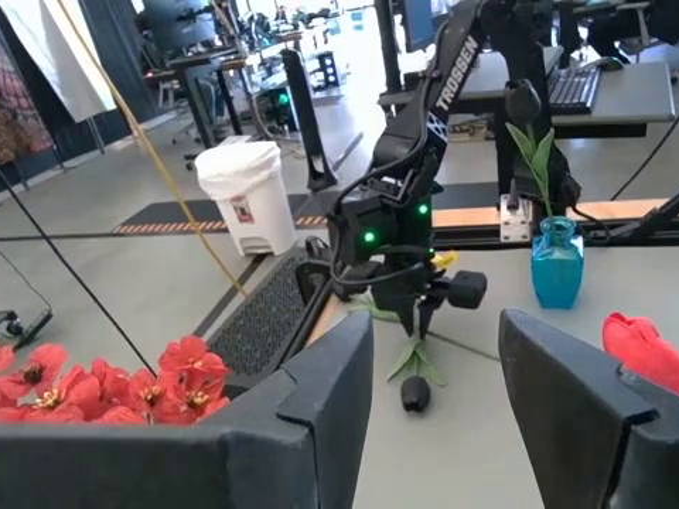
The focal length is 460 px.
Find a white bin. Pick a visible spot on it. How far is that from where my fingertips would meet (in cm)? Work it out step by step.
Where the fingertips would meet: at (437, 339), depth ≈ 11.0 cm
White bin: at (239, 168), depth ≈ 232.5 cm
Ahead = object depth − fingertip depth = 232.5 − 11.0 = 221.5 cm
Right of the fingertips ≈ -80.2 cm
Down from the fingertips ≈ -47.8 cm
Straight-line distance = √(ahead² + right² + down²) = √(221.5² + (-80.2)² + (-47.8)²) = 240.4 cm
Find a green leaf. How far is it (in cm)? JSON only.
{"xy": [525, 146], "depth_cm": 68.0}
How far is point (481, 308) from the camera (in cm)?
67.6
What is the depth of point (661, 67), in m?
1.412
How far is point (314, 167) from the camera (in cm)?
345.2
